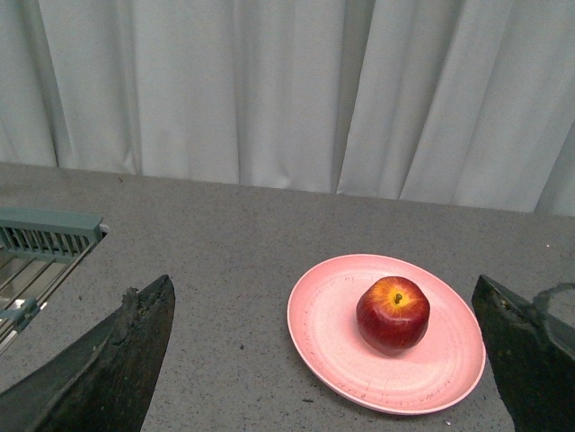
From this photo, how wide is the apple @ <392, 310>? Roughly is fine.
Roughly 8 cm.
